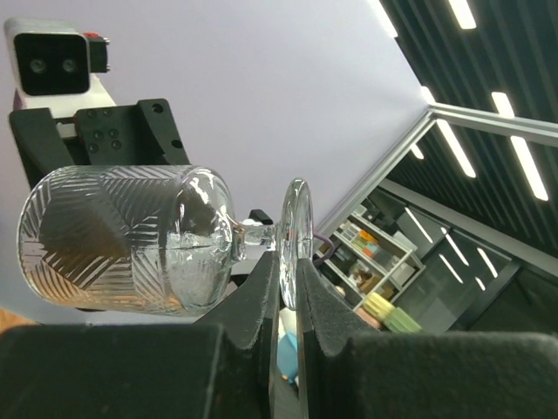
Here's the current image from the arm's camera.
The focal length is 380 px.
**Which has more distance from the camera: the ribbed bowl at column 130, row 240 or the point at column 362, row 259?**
The point at column 362, row 259 is farther.

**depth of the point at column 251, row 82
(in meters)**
About 0.764 m.

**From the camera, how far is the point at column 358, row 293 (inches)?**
Roughly 176.7 in.

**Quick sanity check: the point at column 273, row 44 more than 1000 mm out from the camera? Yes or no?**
no

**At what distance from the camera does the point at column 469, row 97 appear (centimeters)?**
Its depth is about 278.2 cm.

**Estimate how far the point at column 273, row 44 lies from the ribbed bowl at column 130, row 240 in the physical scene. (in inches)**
Close to 27.4 in.

